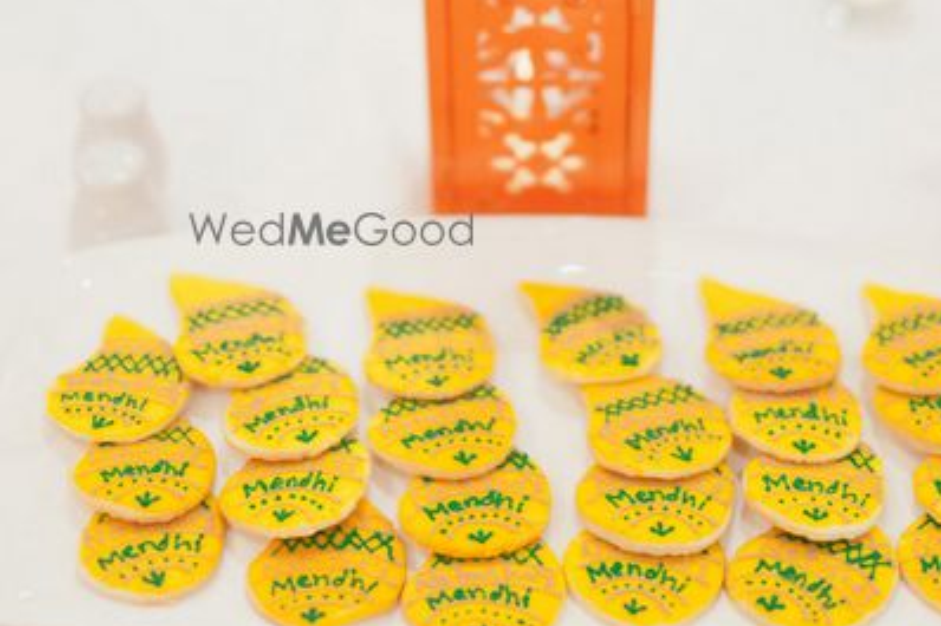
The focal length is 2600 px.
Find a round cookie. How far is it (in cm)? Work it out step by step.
Location: (812, 582)
Endpoints: (727, 584), (897, 579)
Span in pixels = √((897 - 727)² + (584 - 579)²) = 170 px
Actual span ≈ 6.5 cm
Depth = focal length × actual span / span in pixels = 2600 × 6.5 / 170 = 99.4 cm
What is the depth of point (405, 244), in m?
1.141
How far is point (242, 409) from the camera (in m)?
1.050
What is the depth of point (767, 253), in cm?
113.3
